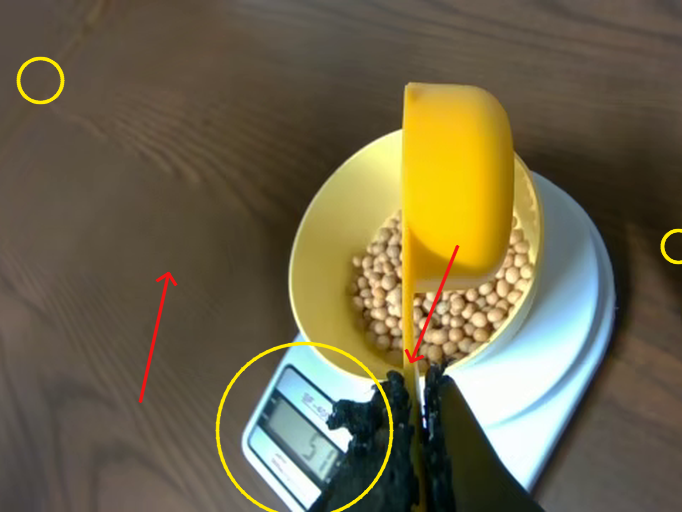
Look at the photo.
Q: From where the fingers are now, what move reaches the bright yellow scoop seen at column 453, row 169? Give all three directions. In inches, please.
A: 0.5 right, 1.7 up, 1.5 forward
